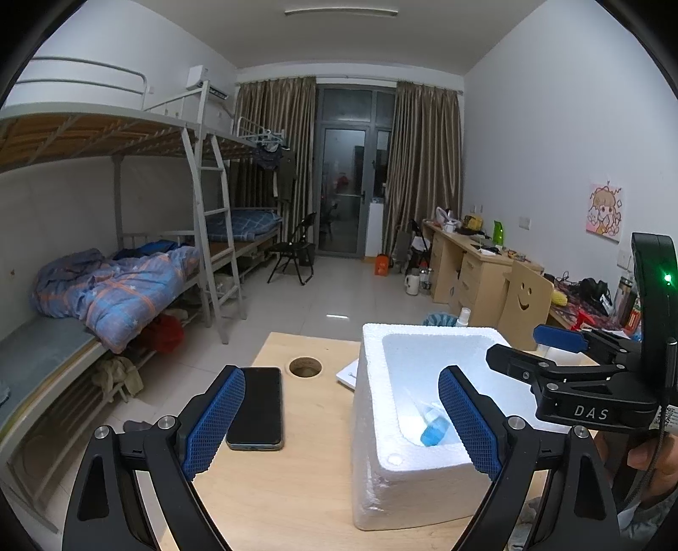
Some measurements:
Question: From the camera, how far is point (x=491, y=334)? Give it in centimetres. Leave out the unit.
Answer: 27.8

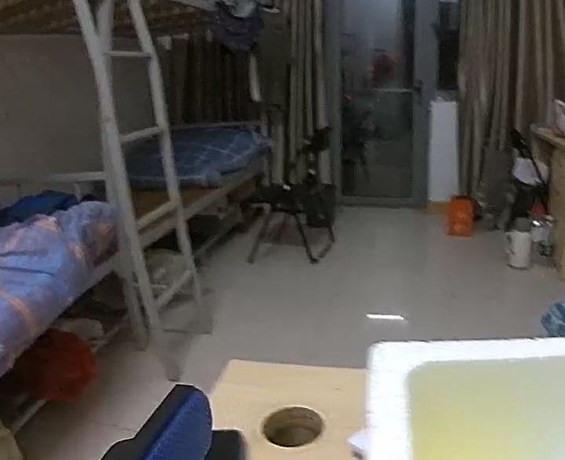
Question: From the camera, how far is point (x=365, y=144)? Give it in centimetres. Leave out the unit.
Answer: 375.2

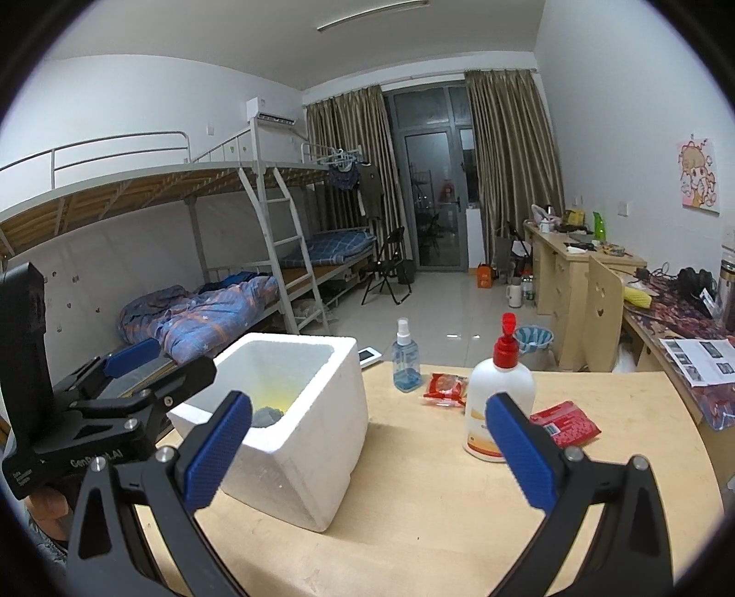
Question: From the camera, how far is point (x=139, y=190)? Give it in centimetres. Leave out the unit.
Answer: 122.0

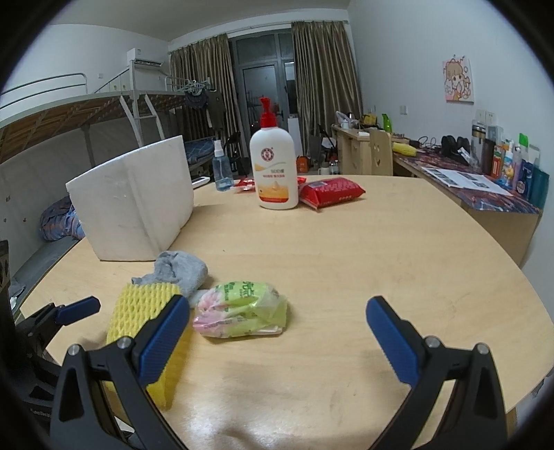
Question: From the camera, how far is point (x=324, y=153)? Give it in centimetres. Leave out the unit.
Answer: 293.9

